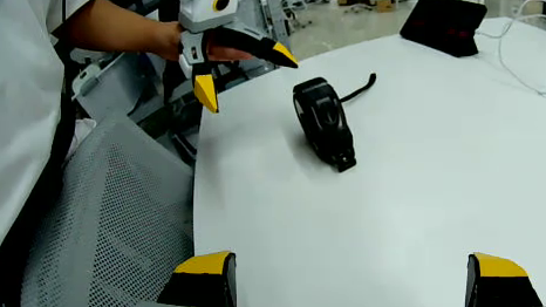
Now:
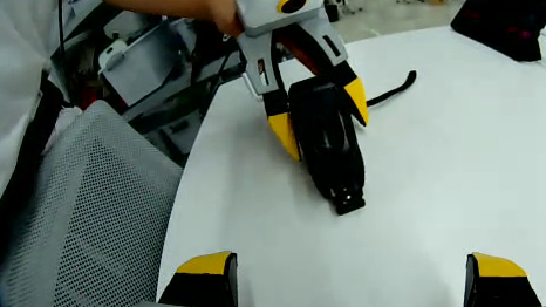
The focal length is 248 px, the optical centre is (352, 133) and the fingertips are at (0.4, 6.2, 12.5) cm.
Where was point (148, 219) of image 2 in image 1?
[168, 215]
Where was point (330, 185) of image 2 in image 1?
[331, 153]
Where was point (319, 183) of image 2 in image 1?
[321, 156]
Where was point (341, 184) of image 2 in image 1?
[338, 151]
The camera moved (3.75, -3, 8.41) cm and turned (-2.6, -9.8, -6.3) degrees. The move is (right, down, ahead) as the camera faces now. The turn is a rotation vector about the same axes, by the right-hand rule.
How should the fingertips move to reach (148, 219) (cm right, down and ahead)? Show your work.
In image 1: (168, 215)
Lens distortion: too large to triangulate
Depth ~ 19.6 cm
Right of the camera ~ -23.0 cm
Down from the camera ~ 9.7 cm
From the fingertips = (right, down, depth) - fingertips = (-23.0, 9.7, 19.6) - (0.4, 6.2, 12.5) = (-23.4, 3.5, 7.1) cm
Would the fingertips close on that exact spot? no
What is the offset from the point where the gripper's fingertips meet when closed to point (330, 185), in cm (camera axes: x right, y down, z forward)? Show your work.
In image 1: (331, 153)
Lens distortion: small
With the camera's turn undone = (331, 153) rotated by (2.6, 9.8, 6.3) degrees = (372, 142)
Parallax in y = 142 - 185 = -43 px
Pixels from centre = 142 - 133 = 9 px
Depth = (focal length * move down - pixels from centre * move ahead) / parallax = (248 * (-3) - 9 * 8.41) / (-43) = (-744 - 75.69) / (-43) = -819.69 / (-43) = 19.1 cm
Right of the camera = (x - centre x) * depth / focal length = (330 - 352) * 19.1 / 248 = -1.7 cm
Down from the camera = (y - centre y) * depth / focal length = (185 - 133) * 19.1 / 248 = 4.0 cm
From the fingertips = (right, down, depth) - fingertips = (-1.7, 4.0, 19.1) - (0.4, 6.2, 12.5) = (-2.1, -2.2, 6.6) cm
Would the fingertips close on that exact spot? no
